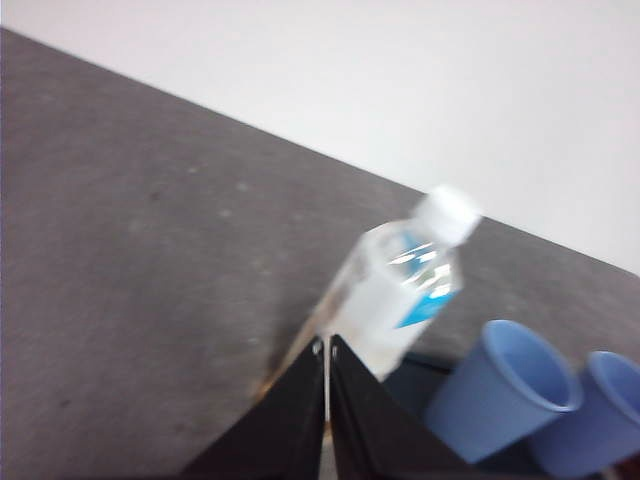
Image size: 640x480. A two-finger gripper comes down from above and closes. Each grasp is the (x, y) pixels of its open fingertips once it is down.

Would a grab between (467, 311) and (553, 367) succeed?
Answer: No

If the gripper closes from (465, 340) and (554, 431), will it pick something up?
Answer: Yes

